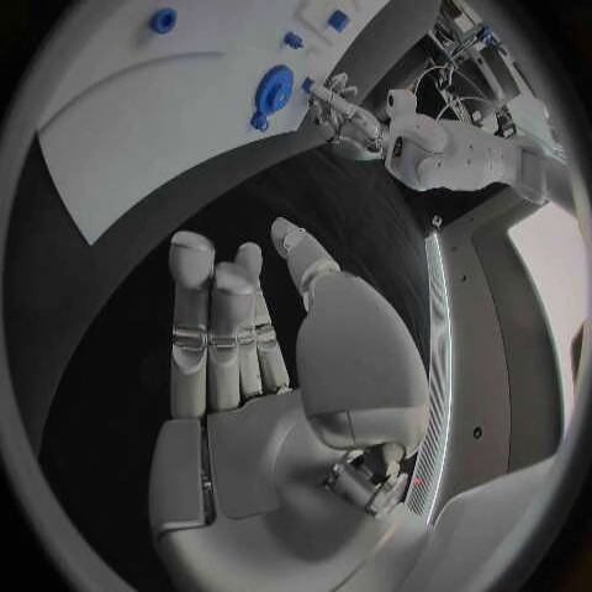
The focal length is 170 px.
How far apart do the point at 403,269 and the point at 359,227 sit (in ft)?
2.347

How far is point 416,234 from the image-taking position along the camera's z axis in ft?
6.598

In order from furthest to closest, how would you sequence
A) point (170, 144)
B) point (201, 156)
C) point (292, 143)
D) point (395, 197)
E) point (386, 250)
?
point (395, 197) → point (386, 250) → point (292, 143) → point (201, 156) → point (170, 144)

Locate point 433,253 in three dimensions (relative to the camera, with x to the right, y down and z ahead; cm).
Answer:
(220.0, -52.2, 200.1)

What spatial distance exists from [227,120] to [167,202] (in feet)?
0.370

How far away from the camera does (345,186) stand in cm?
118.5

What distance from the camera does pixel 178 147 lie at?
0.121m

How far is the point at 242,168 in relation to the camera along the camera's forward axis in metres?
0.270

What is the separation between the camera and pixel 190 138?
126 millimetres

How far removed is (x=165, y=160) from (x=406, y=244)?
214.2 centimetres

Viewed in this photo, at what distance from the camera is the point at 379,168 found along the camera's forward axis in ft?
5.935

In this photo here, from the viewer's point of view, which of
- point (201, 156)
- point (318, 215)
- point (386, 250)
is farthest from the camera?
point (386, 250)

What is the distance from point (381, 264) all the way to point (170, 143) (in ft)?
4.509

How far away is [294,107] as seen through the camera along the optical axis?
22.4cm

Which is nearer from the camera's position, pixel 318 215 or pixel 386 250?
pixel 318 215

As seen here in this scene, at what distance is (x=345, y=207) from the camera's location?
3.640 ft

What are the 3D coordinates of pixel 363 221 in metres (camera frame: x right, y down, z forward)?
(0.562, -0.466, 1.194)

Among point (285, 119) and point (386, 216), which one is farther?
point (386, 216)

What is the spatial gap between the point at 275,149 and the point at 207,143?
209 millimetres

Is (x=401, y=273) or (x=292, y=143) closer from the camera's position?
(x=292, y=143)

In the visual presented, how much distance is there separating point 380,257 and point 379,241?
0.133 metres

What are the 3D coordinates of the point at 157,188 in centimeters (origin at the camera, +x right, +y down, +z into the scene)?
(-14.8, -9.5, 13.4)

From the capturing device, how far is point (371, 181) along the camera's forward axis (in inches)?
59.69
